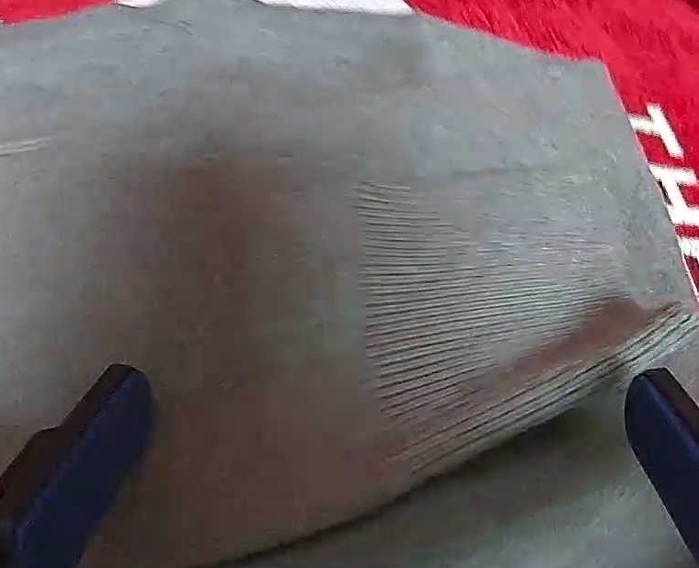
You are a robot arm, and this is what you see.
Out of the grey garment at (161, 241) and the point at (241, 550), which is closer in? the point at (241, 550)
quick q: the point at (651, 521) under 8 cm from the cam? nope
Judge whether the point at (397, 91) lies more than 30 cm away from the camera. nope
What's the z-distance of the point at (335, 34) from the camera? about 20.7 cm
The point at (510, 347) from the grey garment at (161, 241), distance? about 10.2 cm
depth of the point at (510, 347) about 14.6 cm
